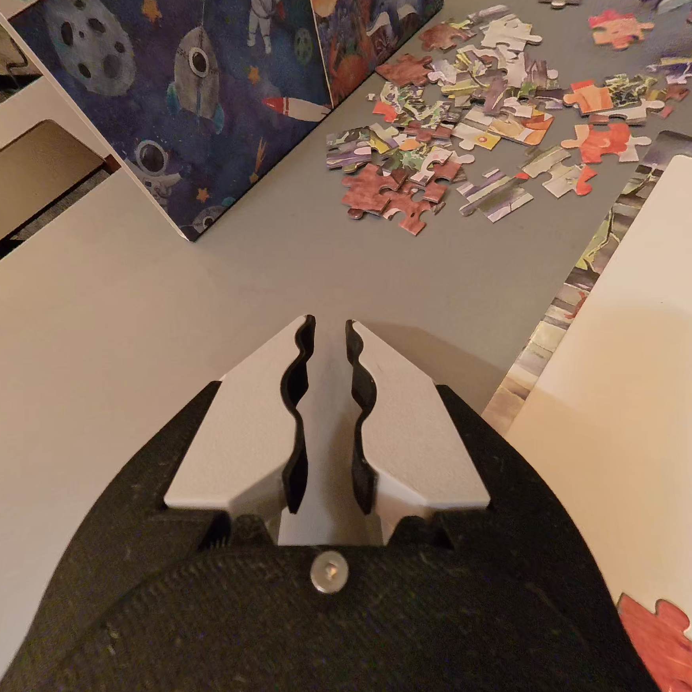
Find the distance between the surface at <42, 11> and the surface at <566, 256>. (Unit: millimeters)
257
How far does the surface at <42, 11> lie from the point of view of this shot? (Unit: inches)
4.7
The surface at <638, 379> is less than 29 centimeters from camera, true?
yep
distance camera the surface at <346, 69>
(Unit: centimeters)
24.0
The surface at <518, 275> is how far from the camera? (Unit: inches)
7.2
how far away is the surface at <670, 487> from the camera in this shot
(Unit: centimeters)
13.7
